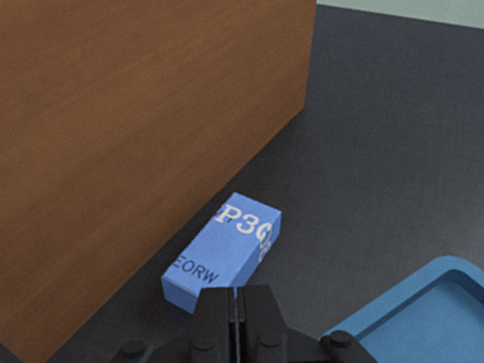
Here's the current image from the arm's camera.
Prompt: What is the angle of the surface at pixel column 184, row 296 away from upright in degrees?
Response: 1

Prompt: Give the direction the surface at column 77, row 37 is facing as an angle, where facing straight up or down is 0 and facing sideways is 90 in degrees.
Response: 90

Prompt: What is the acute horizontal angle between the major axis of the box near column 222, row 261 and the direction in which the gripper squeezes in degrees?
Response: 57

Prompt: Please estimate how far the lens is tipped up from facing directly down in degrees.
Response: 47

